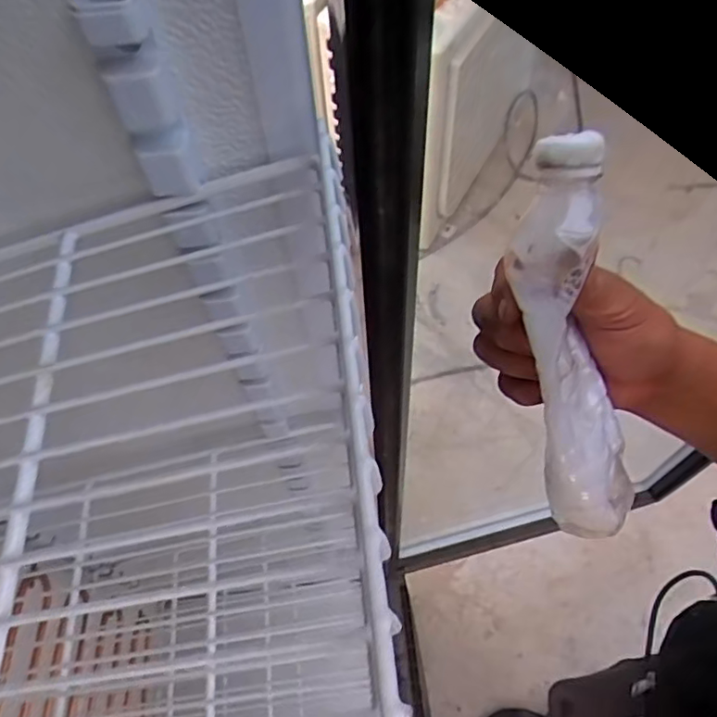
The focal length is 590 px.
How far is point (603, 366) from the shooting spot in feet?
1.128

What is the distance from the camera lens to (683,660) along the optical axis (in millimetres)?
491

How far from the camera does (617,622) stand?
1.347 metres

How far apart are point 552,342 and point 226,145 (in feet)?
0.575

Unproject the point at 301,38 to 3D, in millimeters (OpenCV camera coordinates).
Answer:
(-21, -119, 220)

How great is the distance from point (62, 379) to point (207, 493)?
140 millimetres

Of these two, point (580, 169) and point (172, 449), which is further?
point (172, 449)

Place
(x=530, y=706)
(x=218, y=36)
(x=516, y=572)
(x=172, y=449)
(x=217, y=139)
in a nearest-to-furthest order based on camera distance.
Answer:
1. (x=218, y=36)
2. (x=217, y=139)
3. (x=172, y=449)
4. (x=530, y=706)
5. (x=516, y=572)

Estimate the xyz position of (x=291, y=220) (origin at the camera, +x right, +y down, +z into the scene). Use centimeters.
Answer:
(-3.2, -6.6, 28.3)

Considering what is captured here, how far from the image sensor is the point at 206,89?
22.5 centimetres

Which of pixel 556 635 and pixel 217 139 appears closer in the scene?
pixel 217 139

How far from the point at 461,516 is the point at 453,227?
908 mm

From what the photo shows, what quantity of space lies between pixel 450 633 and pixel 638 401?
1179 millimetres

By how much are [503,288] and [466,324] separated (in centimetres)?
150.1

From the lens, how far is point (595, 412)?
1.090ft

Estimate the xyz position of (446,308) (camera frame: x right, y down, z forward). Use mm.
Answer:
(266, -150, 1792)

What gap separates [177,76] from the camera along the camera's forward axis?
21.7cm

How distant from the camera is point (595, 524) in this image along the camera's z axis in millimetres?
325

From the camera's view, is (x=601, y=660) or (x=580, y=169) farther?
(x=601, y=660)

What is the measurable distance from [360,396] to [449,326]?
139.4 cm

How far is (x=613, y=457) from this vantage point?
0.340 meters

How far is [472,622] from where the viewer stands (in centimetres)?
138.7

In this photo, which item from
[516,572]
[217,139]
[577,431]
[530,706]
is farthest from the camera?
[516,572]
